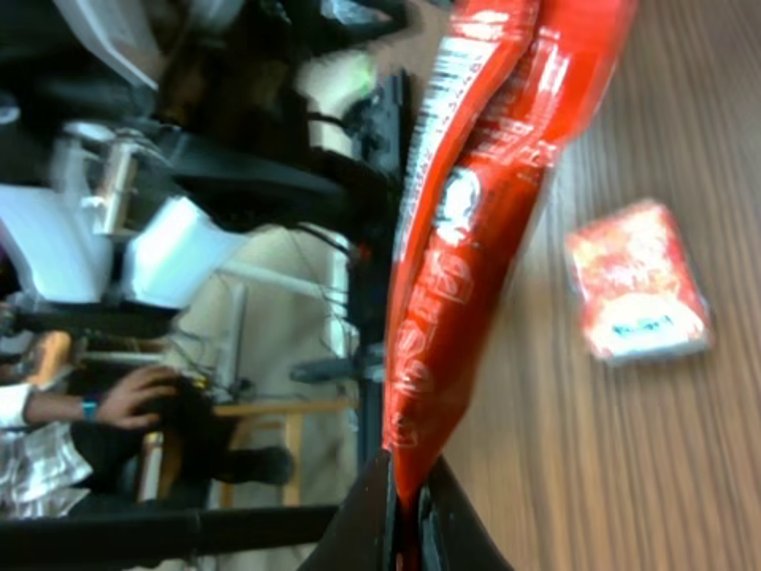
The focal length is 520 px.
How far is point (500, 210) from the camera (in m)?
0.07
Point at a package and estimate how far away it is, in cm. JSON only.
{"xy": [646, 308], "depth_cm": 24.8}
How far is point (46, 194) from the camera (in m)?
0.34
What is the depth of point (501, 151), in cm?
7.2
